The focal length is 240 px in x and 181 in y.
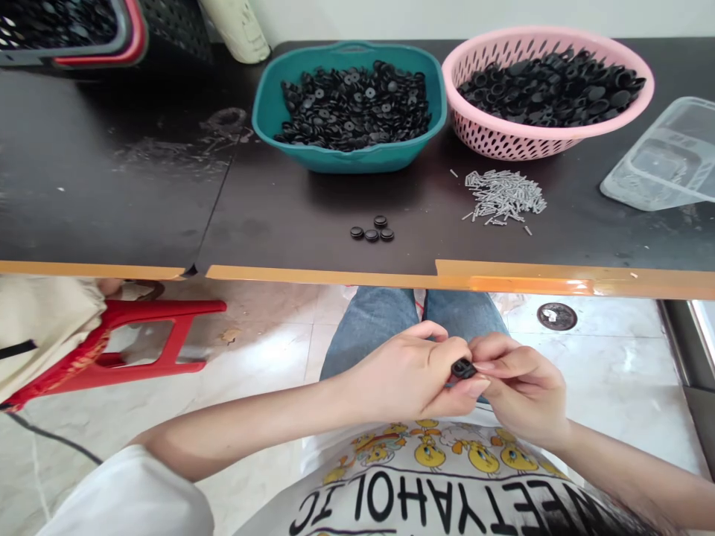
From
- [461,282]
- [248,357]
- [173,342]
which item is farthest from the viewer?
[248,357]

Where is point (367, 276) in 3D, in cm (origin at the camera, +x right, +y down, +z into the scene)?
(1.3, 1.5, 28.8)

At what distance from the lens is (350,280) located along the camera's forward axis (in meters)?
0.288

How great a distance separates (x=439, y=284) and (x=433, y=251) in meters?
0.055

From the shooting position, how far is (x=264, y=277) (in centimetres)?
30.7

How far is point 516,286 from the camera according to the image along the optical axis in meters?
0.255

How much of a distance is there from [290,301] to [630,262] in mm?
1065

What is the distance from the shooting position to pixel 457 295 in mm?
475

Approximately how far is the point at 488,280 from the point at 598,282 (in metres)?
0.128

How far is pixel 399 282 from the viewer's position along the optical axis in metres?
0.277

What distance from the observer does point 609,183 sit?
0.272 metres

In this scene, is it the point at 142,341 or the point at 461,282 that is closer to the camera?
the point at 461,282

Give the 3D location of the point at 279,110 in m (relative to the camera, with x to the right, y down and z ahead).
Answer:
(-0.098, -0.267, 0.315)

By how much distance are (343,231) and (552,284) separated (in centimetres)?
26.7

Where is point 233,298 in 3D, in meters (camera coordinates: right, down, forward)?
(-0.557, 0.186, 1.145)

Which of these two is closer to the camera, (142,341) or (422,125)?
(422,125)

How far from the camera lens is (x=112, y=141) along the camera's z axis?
1.348 ft

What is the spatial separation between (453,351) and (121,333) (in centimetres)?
155.0

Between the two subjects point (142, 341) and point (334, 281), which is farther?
point (142, 341)

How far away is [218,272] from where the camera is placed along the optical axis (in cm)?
31.6

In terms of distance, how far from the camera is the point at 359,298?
1.623 ft

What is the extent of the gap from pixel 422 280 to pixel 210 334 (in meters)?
1.158

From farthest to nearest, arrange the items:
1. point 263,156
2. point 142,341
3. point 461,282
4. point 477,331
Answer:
point 142,341
point 477,331
point 263,156
point 461,282
